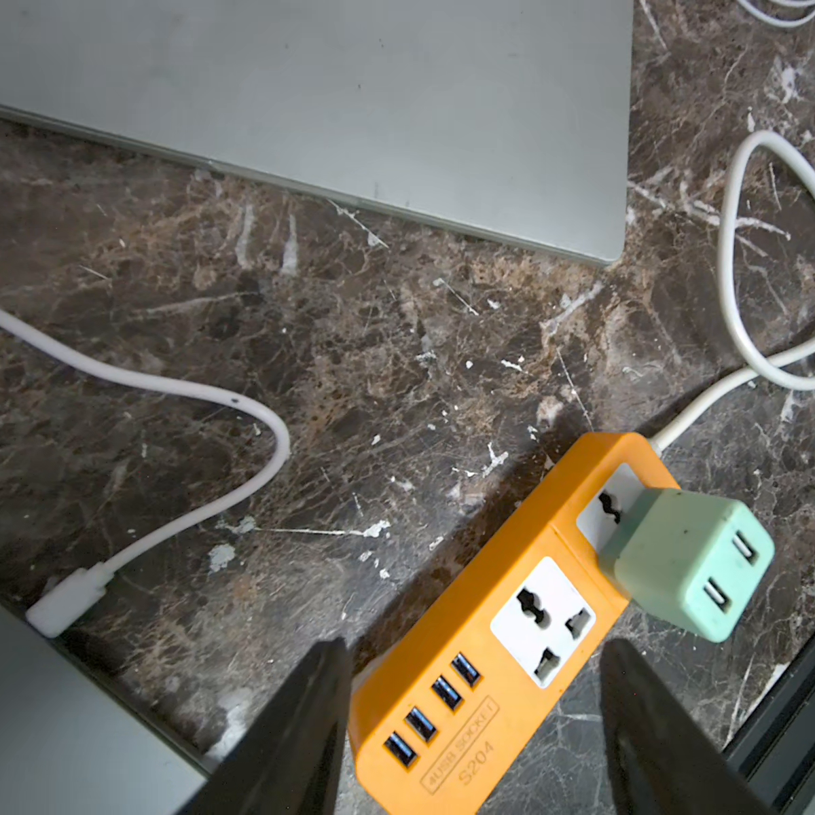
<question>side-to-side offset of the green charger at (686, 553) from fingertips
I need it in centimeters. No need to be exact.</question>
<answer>right by 7 cm</answer>
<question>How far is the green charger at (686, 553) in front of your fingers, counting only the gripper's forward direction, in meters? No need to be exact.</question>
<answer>0.05 m</answer>
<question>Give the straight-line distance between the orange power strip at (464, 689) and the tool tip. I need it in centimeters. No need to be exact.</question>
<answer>8 cm</answer>
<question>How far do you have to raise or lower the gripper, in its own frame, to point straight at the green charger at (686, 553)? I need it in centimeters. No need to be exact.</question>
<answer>down by 2 cm</answer>
